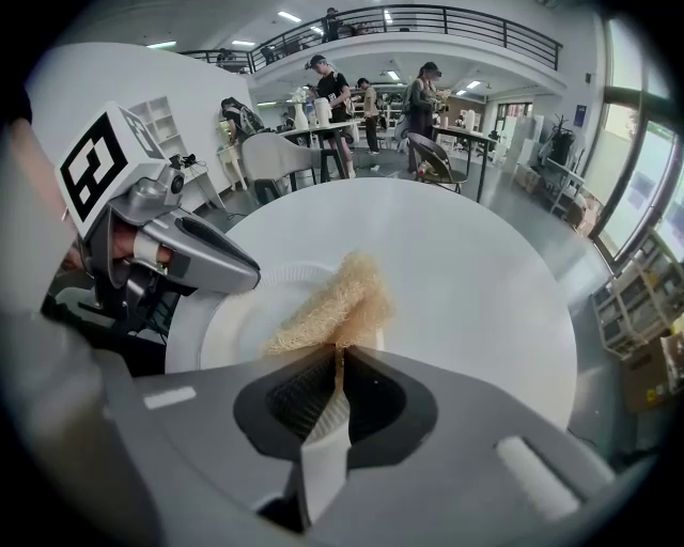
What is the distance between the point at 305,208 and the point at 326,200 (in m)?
0.041

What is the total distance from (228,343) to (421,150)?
141.4 centimetres

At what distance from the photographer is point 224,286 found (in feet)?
0.413

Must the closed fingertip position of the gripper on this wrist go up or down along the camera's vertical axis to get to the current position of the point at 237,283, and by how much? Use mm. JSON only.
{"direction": "up", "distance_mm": 39}

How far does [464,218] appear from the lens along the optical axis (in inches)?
8.46

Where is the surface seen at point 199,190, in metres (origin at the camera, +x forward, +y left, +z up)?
(1.818, 2.144, 1.170)

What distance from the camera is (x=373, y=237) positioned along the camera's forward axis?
7.87 inches

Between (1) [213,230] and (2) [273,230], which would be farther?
(2) [273,230]

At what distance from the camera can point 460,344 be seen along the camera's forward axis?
0.112 meters

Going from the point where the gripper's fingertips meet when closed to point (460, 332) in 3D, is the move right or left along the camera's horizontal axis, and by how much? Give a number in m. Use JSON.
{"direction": "right", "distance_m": 0.110}

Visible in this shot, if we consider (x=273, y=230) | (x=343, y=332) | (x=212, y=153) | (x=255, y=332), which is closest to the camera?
(x=343, y=332)

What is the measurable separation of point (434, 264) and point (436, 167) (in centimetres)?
122.0

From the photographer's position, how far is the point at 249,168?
25.67 inches

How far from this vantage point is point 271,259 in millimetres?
193

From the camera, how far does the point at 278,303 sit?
0.150 m

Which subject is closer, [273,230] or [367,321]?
[367,321]

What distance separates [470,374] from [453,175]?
144.6 cm

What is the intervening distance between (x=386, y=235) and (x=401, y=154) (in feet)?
12.709

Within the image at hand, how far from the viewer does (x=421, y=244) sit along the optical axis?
18.6 cm

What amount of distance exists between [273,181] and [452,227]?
2.019 ft

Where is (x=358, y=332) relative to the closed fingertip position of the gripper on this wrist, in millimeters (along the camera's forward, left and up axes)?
(7, -19, 6)

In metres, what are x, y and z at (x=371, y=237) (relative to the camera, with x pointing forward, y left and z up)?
(0.200, -0.037, 0.039)

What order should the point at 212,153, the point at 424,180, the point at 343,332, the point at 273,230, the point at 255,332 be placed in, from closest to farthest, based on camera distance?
the point at 343,332, the point at 255,332, the point at 273,230, the point at 424,180, the point at 212,153

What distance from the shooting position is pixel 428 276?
15.8 cm

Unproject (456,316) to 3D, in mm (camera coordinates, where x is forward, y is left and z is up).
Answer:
(127, -105, -44)

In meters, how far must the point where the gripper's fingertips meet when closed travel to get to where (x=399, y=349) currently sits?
0.055
